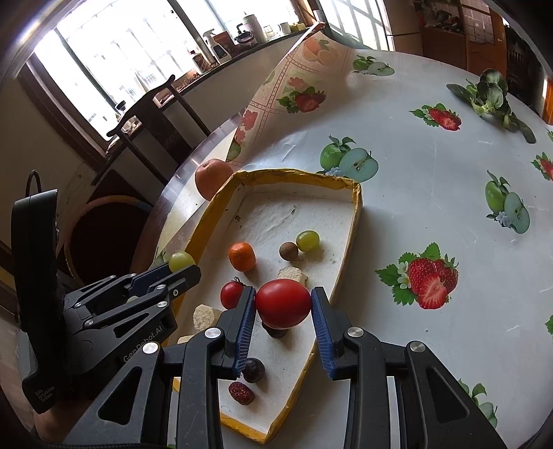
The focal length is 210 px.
the tomato @ (283, 303) distance to camera: 11.0 centimetres
real distance the surface at (302, 204) to the tomato @ (283, 303): 19.3 centimetres
depth reading for the surface at (408, 141): 24.8 centimetres
the surface at (341, 242) z-depth: 23.6 centimetres
